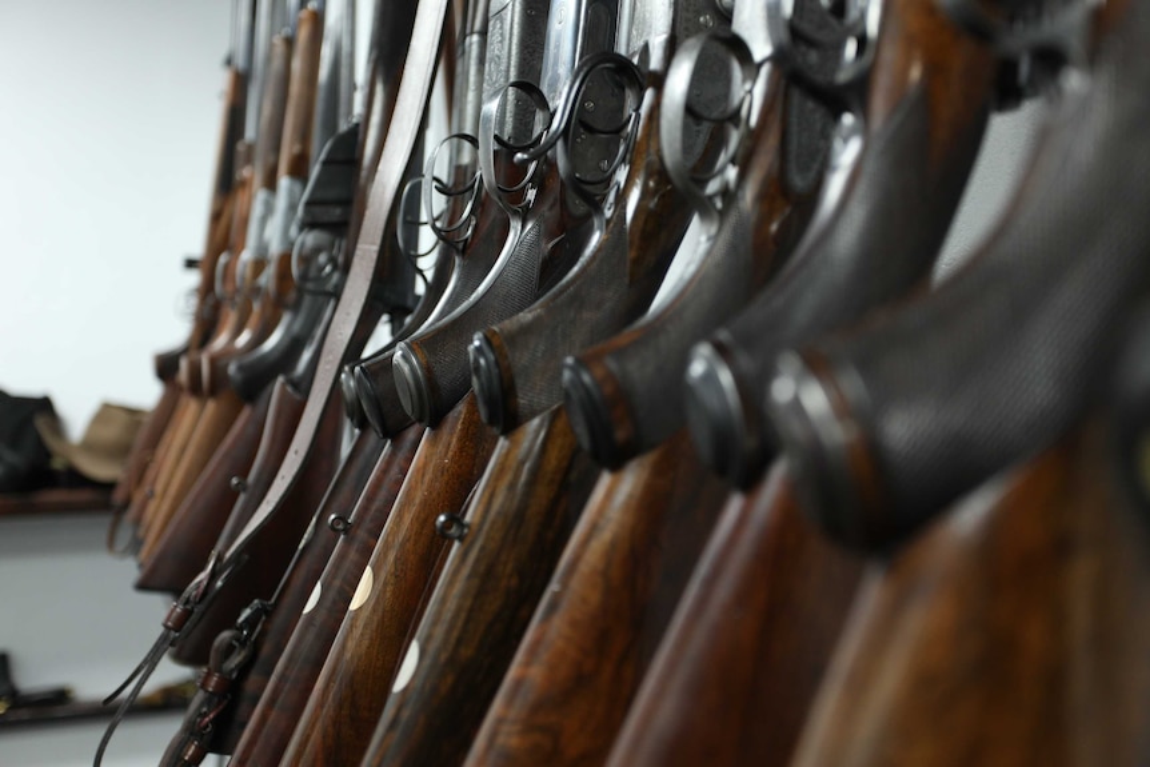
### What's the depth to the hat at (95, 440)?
Close to 3.42 m.

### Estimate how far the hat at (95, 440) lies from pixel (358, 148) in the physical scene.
Roughly 1.65 m in a straight line.

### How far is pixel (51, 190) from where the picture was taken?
Looks like 3.74 m.

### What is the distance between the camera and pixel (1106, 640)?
About 0.86 m.

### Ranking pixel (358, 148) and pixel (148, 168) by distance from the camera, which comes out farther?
It would be pixel (148, 168).

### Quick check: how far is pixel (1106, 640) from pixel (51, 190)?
Close to 3.25 m.

